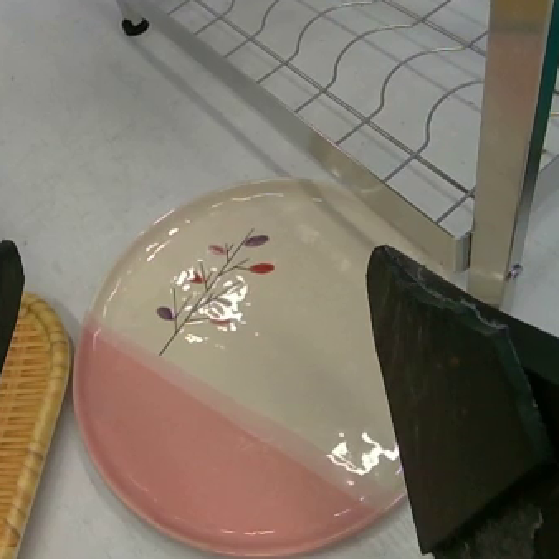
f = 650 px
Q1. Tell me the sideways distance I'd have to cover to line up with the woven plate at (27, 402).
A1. left by 100 millimeters

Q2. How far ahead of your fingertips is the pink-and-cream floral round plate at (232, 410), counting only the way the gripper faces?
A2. around 40 millimeters

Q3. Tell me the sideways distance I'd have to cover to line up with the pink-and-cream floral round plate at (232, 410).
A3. right by 12 millimeters

